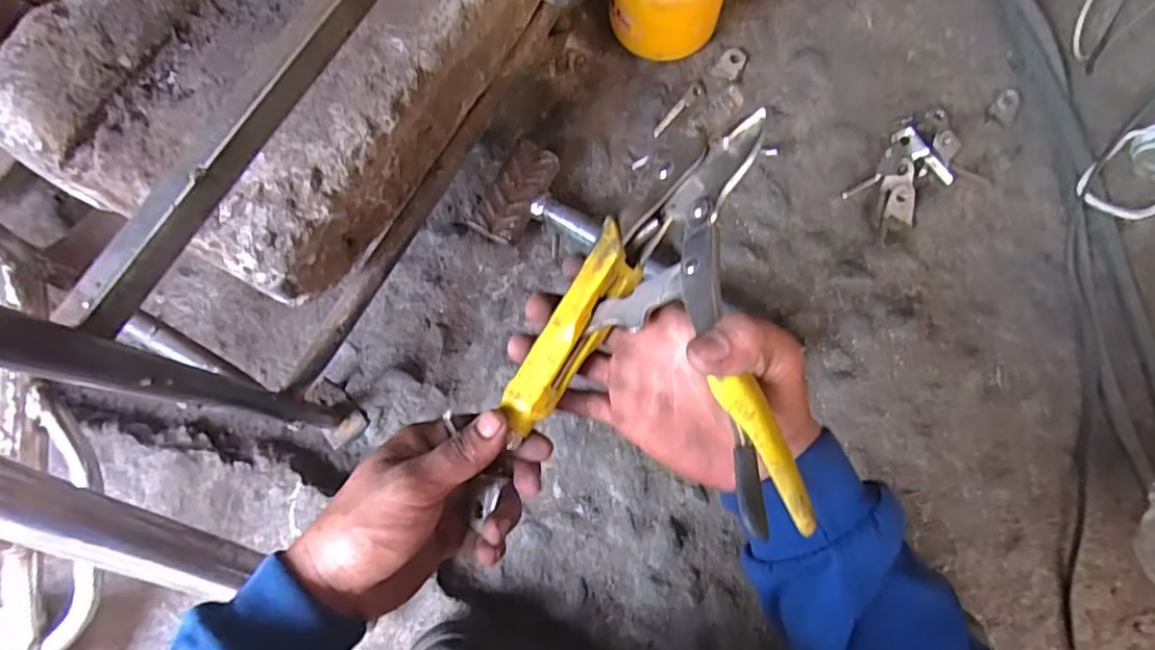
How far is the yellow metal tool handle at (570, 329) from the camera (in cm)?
31.9
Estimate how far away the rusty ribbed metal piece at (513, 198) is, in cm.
57.2
